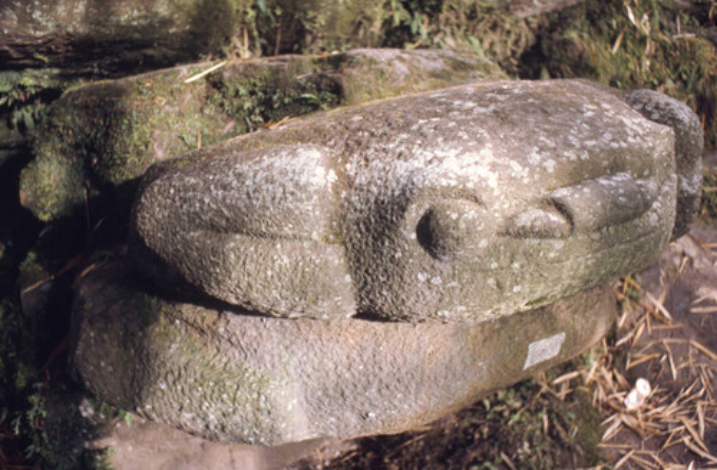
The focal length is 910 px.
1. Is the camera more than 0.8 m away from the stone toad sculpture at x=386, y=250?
yes
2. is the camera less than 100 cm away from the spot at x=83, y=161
no
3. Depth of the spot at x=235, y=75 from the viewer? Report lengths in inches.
approximately 91.2 in
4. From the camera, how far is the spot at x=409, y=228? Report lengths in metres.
approximately 1.684 m
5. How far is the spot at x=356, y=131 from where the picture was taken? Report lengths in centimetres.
approximately 179.5 cm
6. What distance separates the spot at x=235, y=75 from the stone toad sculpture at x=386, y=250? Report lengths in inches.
approximately 32.7 in
